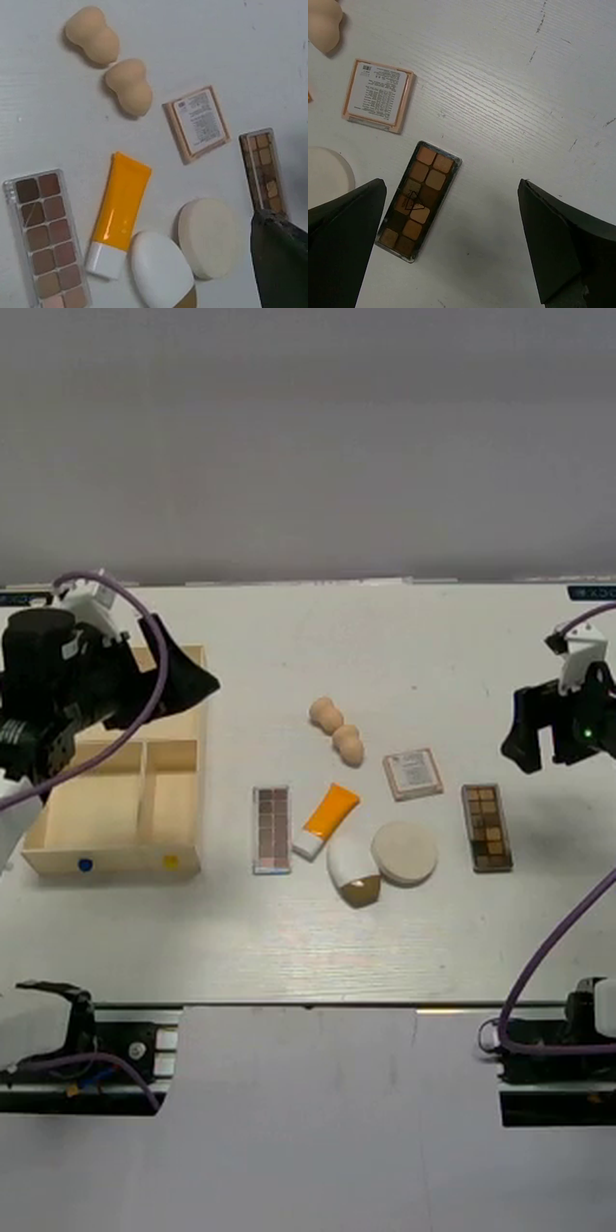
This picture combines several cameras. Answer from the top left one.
From the lens, the tube at column 119, row 211 is about 43.3 cm away.
End to end, the tube at column 119, row 211 spans about 11.7 cm.
The width of the tube at column 119, row 211 is 3.7 cm.
